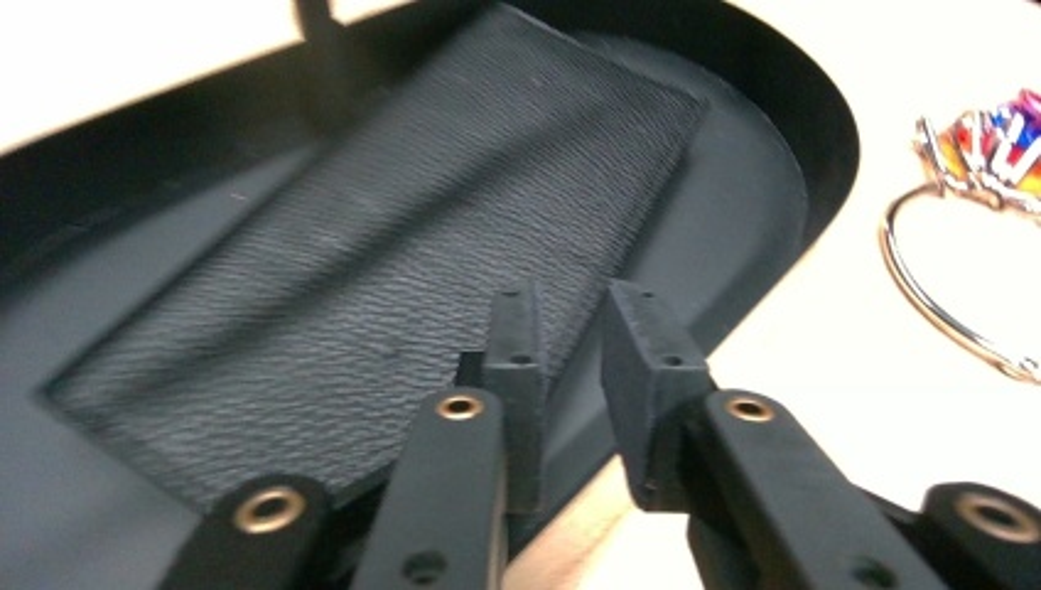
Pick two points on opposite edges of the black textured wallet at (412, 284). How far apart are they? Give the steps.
Real size: about 18.9 cm
Edge pixels: (173, 490), (650, 81)
Size in pixels = sqrt((650 - 173)^2 + (490 - 81)^2) = 628 px
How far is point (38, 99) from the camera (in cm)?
18.6
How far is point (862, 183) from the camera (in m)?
0.21
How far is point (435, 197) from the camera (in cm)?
16.0
